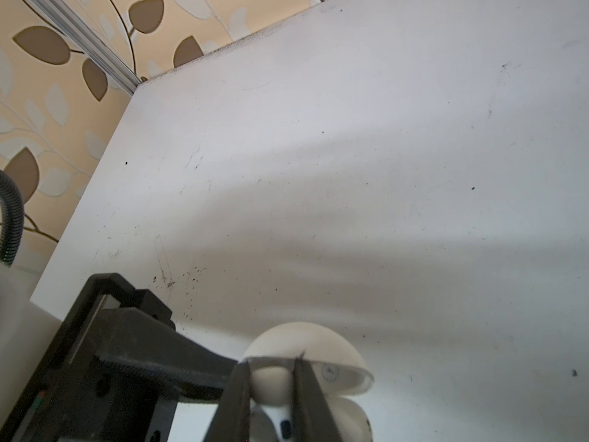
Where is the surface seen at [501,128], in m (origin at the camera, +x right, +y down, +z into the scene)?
(0.170, -0.072, 0.249)

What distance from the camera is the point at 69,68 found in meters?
0.58

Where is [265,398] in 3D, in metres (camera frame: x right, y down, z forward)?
(-0.010, 0.052, 0.089)

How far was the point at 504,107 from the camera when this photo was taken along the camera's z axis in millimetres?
256

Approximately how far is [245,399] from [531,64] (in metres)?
0.34

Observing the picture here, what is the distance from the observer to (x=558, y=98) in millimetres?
240

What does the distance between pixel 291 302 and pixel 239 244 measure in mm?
92

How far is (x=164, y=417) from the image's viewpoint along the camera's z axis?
13.9 centimetres

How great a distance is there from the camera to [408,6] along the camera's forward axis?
14.32 inches

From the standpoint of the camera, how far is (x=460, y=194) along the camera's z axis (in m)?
0.24

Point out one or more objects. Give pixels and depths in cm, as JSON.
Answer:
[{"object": "open white charging case", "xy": [299, 343], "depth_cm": 9.8}, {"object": "white earbud", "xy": [283, 428], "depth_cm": 9.0}]

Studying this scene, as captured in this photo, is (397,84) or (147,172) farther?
(147,172)

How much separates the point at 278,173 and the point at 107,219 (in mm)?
329

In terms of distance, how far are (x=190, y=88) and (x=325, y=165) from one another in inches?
14.66

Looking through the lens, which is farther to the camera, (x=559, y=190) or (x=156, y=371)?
(x=559, y=190)

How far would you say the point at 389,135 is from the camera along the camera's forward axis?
0.958ft

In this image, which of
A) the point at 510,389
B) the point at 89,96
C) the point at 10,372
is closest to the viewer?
the point at 10,372

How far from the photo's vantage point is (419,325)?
21.2cm
